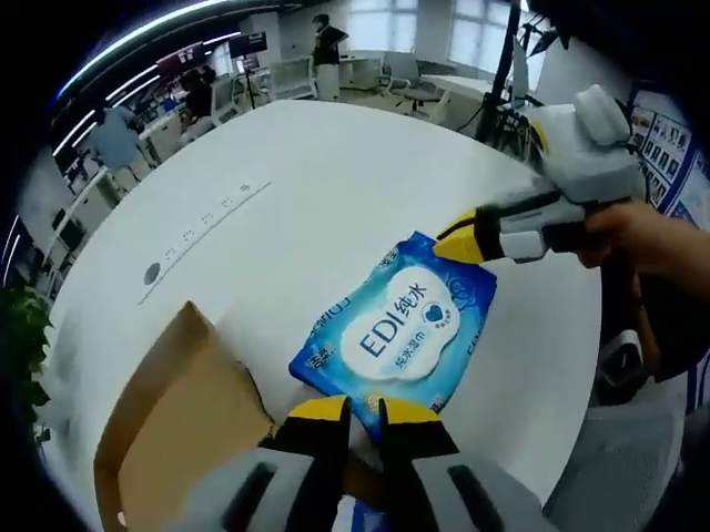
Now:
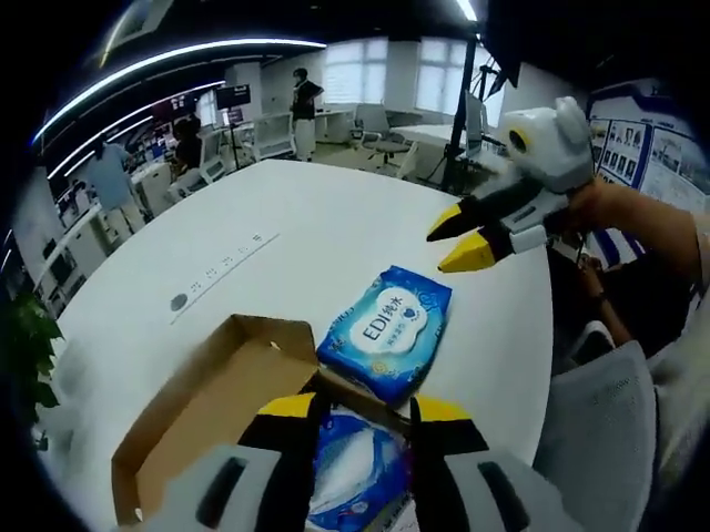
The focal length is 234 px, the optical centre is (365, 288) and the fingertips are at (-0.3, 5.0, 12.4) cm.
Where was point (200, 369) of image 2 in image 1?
[159, 368]
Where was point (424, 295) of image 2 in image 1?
[458, 283]
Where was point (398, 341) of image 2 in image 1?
[413, 362]
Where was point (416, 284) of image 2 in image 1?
[448, 264]
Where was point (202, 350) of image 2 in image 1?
[159, 345]
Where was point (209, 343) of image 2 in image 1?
[165, 336]
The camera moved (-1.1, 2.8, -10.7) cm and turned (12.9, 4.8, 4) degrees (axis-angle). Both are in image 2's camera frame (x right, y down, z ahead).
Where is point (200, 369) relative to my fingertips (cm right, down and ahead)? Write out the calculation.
In image 1: (159, 368)
Lens distortion: too large to triangulate
Depth by eye ≈ 21.9 cm
Right of the camera ≈ -20.1 cm
Down from the camera ≈ 9.8 cm
Offset = (right, down, depth) - fingertips = (-20.1, 9.8, 21.9) - (-0.3, 5.0, 12.4) = (-19.8, 4.8, 9.5) cm
Between the fingers? no
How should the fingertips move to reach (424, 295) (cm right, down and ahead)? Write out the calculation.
In image 1: (458, 283)
Lens distortion: small
With the camera's turn undone = (458, 283) rotated by (-12.9, -4.8, -4) degrees = (439, 330)
Parallax in y = 330 - 295 = 35 px
Pixels from centre = 330 - 288 = 42 px
Depth = (focal length · move down - pixels from centre · move ahead) / parallax = (234 · 2.8 - 42 · (-10.7)) / 35 = (655.2 - (-449.4)) / 35 = 1104.6 / 35 = 31.6 cm
Right of the camera = (x - centre x) · depth / focal length = (424 - 365) · 31.6 / 234 = 8.0 cm
Down from the camera = (y - centre y) · depth / focal length = (295 - 288) · 31.6 / 234 = 0.9 cm
Offset = (right, down, depth) - fingertips = (8.0, 0.9, 31.6) - (-0.3, 5.0, 12.4) = (8.3, -4.1, 19.2) cm
Between the fingers? no
